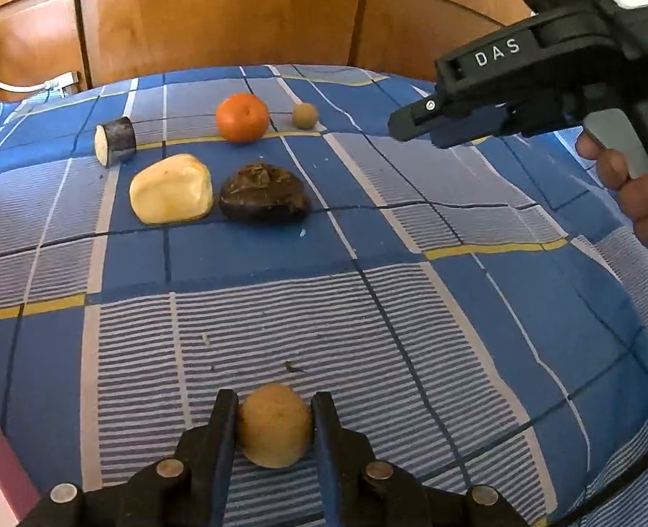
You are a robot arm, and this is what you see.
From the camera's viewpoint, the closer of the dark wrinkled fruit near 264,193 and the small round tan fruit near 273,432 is the small round tan fruit.
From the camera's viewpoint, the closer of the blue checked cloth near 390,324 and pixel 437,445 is pixel 437,445.
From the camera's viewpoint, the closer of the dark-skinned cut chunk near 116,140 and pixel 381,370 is pixel 381,370.
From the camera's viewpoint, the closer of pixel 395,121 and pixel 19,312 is pixel 19,312.
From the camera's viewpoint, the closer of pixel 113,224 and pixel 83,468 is pixel 83,468.
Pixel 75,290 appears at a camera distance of 138mm.
